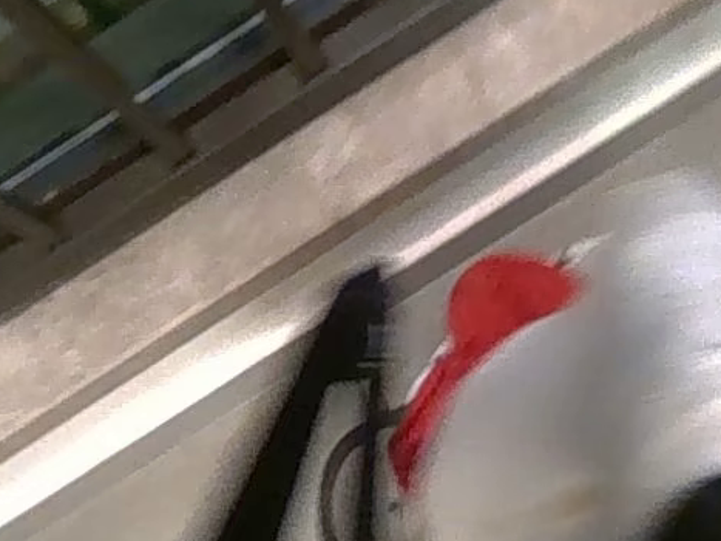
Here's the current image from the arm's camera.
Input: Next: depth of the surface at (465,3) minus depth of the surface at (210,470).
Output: About -226 mm.
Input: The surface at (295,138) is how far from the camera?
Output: About 914 mm.
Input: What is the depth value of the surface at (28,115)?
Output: About 792 mm.
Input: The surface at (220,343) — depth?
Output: About 1013 mm.
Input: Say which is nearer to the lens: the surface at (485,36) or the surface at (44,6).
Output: The surface at (44,6).
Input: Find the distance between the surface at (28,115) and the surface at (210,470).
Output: About 462 mm.
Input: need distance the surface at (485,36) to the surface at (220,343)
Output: About 391 mm.
